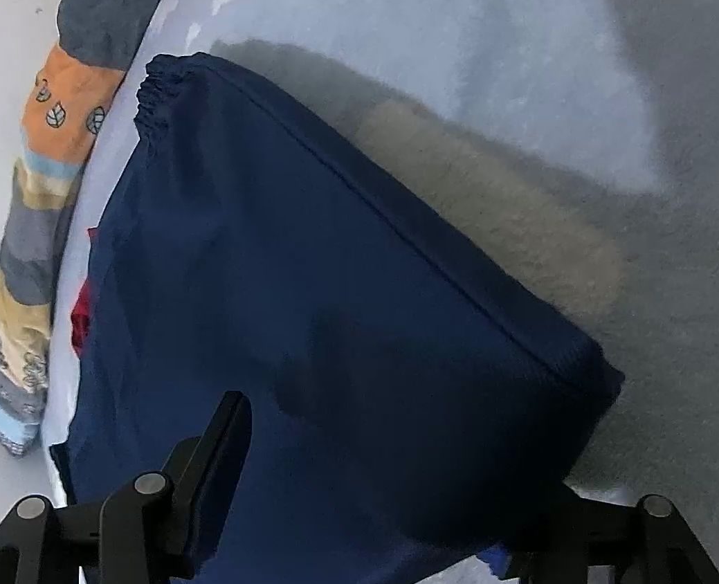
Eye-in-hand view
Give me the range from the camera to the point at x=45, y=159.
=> 48.8 cm
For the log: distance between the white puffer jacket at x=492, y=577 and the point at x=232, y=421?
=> not in view
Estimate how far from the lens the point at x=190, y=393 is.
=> 17.7 cm
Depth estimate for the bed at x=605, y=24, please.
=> 8.4 cm
